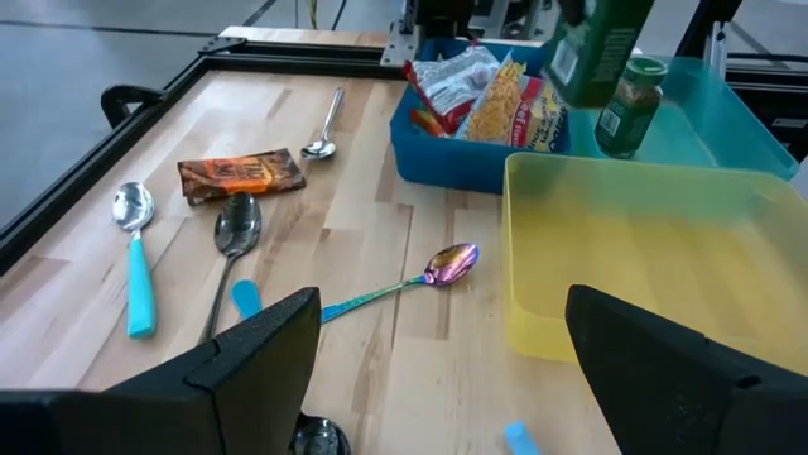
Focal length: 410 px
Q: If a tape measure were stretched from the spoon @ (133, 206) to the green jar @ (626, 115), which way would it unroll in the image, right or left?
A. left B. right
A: B.
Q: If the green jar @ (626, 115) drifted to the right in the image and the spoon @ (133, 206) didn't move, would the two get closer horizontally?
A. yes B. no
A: B.
